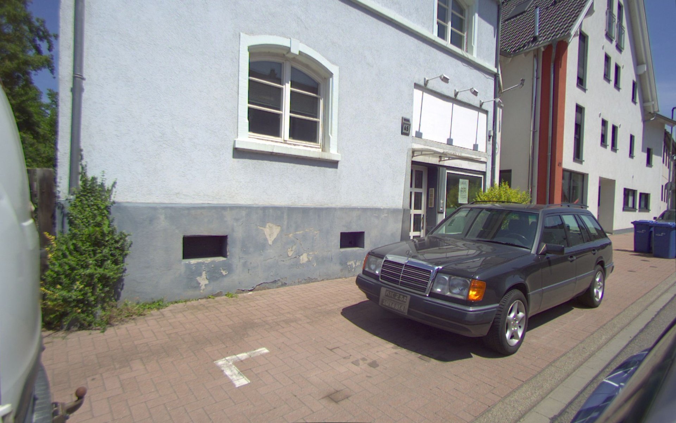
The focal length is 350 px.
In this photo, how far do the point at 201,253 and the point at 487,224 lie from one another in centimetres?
435

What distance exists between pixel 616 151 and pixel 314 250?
18.4 metres

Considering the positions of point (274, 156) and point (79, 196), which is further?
point (274, 156)

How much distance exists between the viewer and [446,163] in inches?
326

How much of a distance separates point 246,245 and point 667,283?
26.8 feet

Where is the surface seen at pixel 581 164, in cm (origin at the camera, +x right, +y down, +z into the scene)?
(1011, -167, 1423)

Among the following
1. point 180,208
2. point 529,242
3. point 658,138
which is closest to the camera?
point 529,242

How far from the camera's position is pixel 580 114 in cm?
1430

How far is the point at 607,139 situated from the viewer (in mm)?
16428

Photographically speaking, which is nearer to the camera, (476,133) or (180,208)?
(180,208)

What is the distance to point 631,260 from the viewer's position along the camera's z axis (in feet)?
32.2

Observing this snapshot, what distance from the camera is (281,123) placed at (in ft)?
18.8

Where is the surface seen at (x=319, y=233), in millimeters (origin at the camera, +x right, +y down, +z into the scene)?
(-237, 427, 5920)

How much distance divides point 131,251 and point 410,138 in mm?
5535

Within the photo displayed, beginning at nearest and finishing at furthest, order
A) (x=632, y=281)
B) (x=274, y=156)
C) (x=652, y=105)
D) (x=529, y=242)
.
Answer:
(x=529, y=242) → (x=274, y=156) → (x=632, y=281) → (x=652, y=105)

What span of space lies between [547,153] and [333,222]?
1087cm

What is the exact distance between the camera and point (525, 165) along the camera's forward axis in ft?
45.3

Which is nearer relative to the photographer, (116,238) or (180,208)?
(116,238)

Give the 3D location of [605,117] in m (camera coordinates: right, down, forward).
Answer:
(12.47, -3.96, 16.05)

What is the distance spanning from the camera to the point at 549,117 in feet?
42.8

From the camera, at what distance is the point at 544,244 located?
4.02 meters

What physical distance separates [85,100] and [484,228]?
18.7 feet

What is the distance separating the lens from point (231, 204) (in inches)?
195
